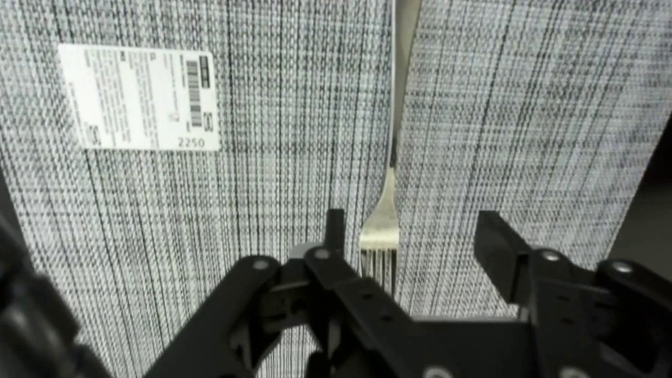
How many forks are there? One fork
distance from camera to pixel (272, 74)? 17.1 cm
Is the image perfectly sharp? No, the image is somewhat soft, and the small print is too blurry to read.
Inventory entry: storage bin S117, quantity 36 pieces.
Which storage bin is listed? The listed storage bin is S117.
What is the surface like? It is a grey woven surface with a mottled light and dark pattern.
